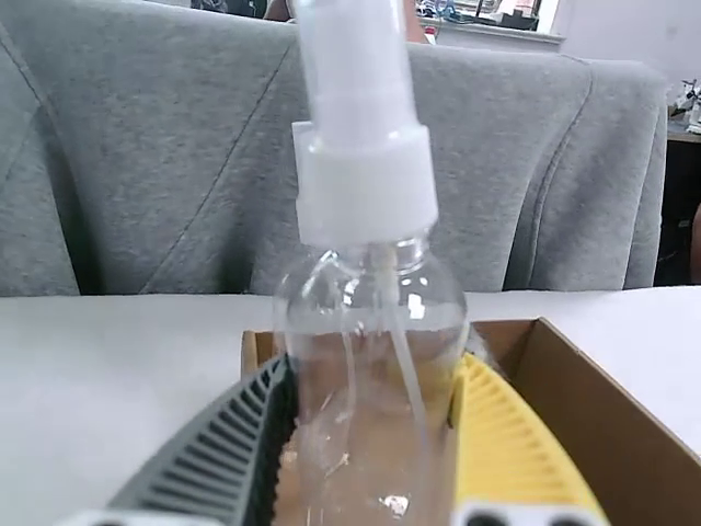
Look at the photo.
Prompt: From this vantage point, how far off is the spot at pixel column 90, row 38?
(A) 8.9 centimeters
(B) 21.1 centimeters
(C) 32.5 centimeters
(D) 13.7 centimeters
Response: (C)

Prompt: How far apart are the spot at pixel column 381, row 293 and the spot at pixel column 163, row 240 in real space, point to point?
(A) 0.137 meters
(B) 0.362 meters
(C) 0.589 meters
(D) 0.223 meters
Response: (B)

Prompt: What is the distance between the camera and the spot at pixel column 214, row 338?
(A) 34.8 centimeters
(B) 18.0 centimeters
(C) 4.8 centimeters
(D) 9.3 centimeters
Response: (A)

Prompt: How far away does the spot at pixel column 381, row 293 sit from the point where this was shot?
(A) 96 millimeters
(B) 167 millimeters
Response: (A)

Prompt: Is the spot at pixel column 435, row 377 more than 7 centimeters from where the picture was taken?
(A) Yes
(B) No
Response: (A)

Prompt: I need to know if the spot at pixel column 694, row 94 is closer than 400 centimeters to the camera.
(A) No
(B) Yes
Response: (B)

